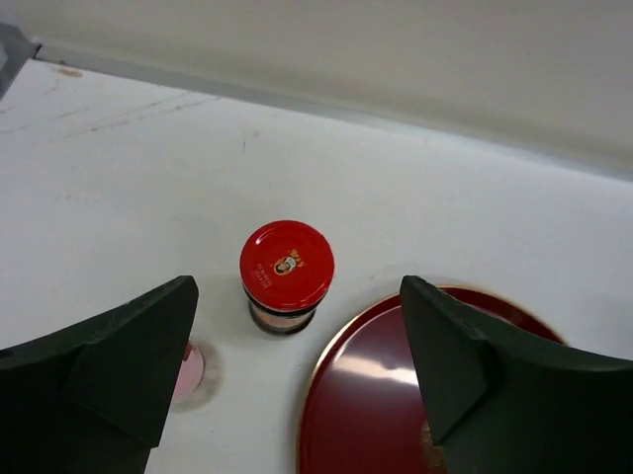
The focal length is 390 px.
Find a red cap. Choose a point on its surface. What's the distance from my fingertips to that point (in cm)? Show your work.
Where the fingertips would meet: at (296, 285), depth: about 14.9 cm
Red cap: at (287, 261), depth: about 27.1 cm
Forward = object depth - fingertip depth = 27.1 - 14.9 = 12.2 cm
Right of the fingertips: about -1.1 cm
Down from the fingertips: about -0.3 cm
Total distance = sqrt(forward^2 + right^2 + down^2) = sqrt(12.2^2 + (-1.1)^2 + (-0.3)^2) = 12.3 cm
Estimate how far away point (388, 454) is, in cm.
34.8
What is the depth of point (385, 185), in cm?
46.1
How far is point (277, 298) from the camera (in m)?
0.26
